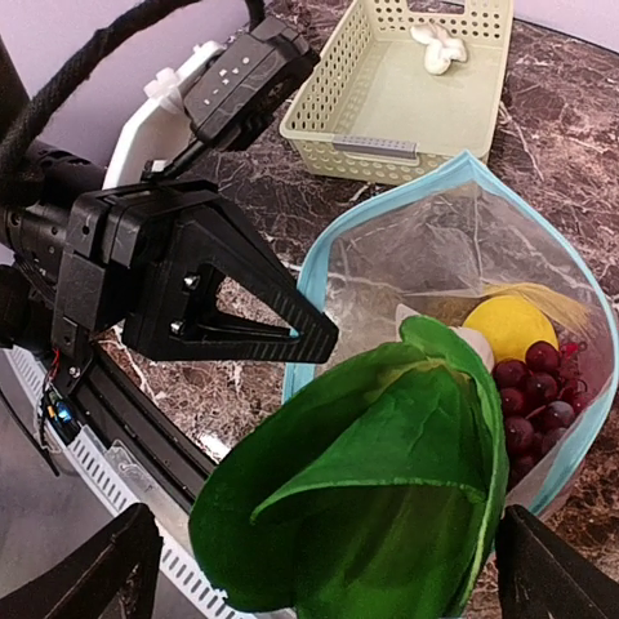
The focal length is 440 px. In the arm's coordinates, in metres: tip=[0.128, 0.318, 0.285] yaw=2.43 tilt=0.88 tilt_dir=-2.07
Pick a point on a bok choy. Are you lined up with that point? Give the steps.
Bok choy: at (364, 477)
Spot straight below the gripper: (359, 522)
Offset right in the picture: about 0.011 m
Offset up in the picture: about 0.013 m
Picture right, in the arm's axes = (cos(yaw), sin(yaw)) = (cos(2.43), sin(2.43)) = (-0.757, 0.653)
Picture up, in the arm's axes = (-sin(yaw), cos(yaw)) = (-0.653, -0.757)
Move = offset right * picture right + offset up * picture up = 0.011 * (-0.757, 0.653) + 0.013 * (-0.653, -0.757) = (-0.017, -0.003) m
Goal = tip + move = (0.128, 0.318) + (-0.017, -0.003) = (0.111, 0.315) m
Distance to move = sqrt((-0.017)^2 + (-0.003)^2) = 0.017 m
Lined up (within 0.02 m)? 0.017 < 0.02, so yes
